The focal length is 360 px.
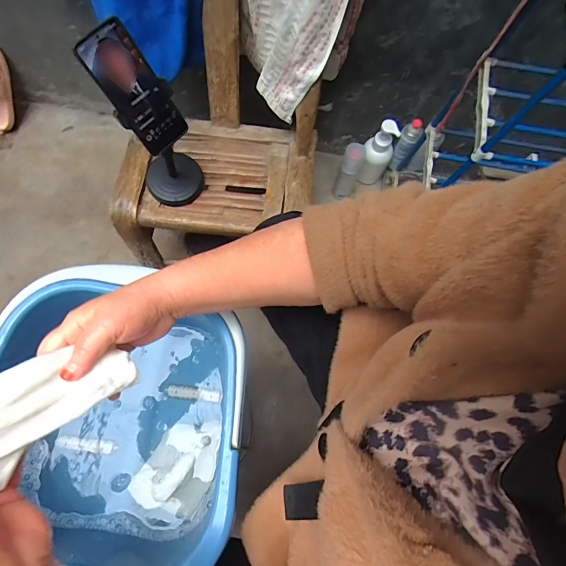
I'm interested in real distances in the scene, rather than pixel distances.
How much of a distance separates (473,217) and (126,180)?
2.164 feet

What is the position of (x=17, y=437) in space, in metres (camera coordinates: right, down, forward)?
(-0.192, 0.112, 0.253)

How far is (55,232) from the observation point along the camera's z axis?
0.99 meters

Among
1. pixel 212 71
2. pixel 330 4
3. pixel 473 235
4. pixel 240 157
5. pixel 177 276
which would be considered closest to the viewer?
pixel 473 235

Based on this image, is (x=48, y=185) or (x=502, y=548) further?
(x=48, y=185)

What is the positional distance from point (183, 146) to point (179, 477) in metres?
0.64

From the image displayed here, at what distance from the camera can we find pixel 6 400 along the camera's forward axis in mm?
259

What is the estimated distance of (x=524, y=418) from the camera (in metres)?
0.19

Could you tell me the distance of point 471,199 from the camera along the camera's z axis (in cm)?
28.1

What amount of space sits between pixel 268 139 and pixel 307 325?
52.0cm

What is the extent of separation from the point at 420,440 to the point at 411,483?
0.03m

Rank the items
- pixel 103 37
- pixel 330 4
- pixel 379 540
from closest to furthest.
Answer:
pixel 379 540, pixel 103 37, pixel 330 4

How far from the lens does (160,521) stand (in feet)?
1.46

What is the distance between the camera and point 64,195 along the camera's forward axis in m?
1.02

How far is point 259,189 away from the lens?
2.562 feet

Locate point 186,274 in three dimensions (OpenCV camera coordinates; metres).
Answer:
(-0.091, -0.007, 0.340)

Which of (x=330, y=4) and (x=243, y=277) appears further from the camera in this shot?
(x=330, y=4)

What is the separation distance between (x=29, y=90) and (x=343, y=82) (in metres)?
0.88

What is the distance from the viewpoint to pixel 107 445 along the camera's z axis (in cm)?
50.7

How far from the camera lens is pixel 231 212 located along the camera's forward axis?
746 mm

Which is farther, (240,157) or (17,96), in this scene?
(17,96)

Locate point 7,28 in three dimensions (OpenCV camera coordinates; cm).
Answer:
(-65.4, -59.9, 90.5)

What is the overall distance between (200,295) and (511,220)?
0.25 meters
